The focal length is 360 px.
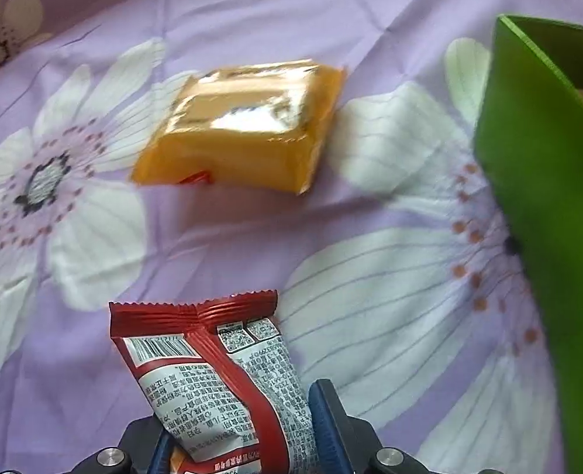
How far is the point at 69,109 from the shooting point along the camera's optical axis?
0.236 metres

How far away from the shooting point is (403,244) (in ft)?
0.447

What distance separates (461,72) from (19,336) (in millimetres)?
284

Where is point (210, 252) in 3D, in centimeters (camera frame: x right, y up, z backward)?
(-3.4, -0.6, -15.0)

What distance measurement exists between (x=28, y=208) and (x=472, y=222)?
255mm

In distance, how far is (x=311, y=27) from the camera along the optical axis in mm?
217

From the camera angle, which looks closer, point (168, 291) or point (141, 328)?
point (141, 328)

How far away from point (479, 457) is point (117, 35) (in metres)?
0.393

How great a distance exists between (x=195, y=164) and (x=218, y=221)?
2.8 centimetres

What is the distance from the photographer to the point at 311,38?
209 mm

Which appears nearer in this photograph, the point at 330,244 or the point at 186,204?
the point at 330,244

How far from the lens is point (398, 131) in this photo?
156 mm

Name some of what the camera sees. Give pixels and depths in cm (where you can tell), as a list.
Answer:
- orange snack pack (245, 129): 13.9 cm
- red snack packet (227, 422): 8.1 cm
- green box (561, 223)

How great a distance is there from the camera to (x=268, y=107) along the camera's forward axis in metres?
0.143

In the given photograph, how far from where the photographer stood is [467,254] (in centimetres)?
12.9

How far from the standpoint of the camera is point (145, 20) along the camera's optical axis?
0.279m

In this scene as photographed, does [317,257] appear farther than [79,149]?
No

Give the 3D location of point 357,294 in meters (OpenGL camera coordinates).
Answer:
(0.025, -0.020, -0.131)
